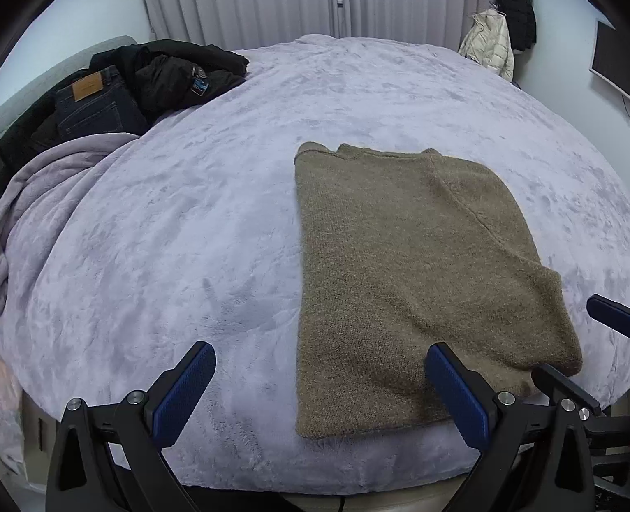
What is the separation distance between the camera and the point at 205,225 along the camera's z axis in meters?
0.26

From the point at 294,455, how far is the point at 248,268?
0.15 meters

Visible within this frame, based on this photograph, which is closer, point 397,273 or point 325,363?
point 325,363

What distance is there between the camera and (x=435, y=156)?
0.25 metres

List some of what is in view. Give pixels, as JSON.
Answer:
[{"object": "pleated curtain", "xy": [255, 14]}]

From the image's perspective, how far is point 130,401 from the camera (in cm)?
6.2

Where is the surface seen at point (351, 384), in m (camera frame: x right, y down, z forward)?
(0.019, 0.066, 0.119)

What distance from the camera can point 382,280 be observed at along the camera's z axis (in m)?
0.14

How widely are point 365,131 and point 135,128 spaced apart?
1.932 ft

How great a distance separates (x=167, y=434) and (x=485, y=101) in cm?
73.3

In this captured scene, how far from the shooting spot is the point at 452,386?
0.08m

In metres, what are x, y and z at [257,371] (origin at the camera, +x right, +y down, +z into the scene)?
(-0.041, 0.081, 0.163)

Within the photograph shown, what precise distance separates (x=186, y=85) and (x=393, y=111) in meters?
0.51

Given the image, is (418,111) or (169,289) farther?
(418,111)

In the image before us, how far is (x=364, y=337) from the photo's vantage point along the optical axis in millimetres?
122

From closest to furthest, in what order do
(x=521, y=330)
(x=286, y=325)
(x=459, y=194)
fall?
(x=521, y=330) < (x=286, y=325) < (x=459, y=194)

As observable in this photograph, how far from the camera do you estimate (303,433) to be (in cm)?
11.3

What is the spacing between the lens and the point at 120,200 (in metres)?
0.32
